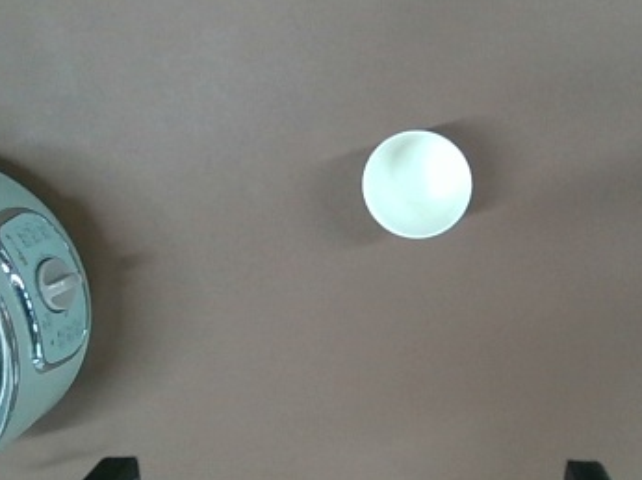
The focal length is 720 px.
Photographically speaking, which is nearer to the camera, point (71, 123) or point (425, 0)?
point (425, 0)

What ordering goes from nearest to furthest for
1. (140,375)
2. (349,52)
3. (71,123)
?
(349,52) → (71,123) → (140,375)

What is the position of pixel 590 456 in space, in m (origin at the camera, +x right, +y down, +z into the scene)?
(0.241, 0.194, 0.623)

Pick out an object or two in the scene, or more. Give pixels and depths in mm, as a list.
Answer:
- cup [418,184]: 582 mm

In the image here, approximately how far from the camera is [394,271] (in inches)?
23.86

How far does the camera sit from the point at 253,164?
600 mm

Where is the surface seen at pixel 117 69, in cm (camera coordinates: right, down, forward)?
(-16.2, -13.8, 59.5)

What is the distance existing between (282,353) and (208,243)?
114 mm

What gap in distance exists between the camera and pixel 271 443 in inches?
25.90

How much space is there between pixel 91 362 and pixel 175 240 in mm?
139

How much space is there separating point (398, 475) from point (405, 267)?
195mm

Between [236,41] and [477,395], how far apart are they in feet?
1.19

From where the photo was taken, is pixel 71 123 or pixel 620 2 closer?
pixel 620 2

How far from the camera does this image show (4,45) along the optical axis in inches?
23.73

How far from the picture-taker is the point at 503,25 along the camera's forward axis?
54.9cm

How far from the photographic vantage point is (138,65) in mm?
593

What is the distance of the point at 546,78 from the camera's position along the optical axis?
0.55m

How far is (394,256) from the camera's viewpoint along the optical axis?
60.3 centimetres
